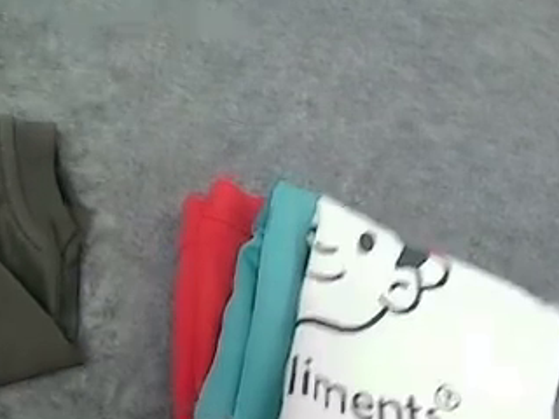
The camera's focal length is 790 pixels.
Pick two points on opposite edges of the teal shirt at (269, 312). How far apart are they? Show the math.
Real size ≈ 3.2 cm
Opposite edges: (228, 305), (295, 317)
Size in pixels = √((295 − 228)² + (317 − 305)²) = 68 px
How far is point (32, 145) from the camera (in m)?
0.374
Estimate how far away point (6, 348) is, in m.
0.335
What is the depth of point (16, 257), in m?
0.349
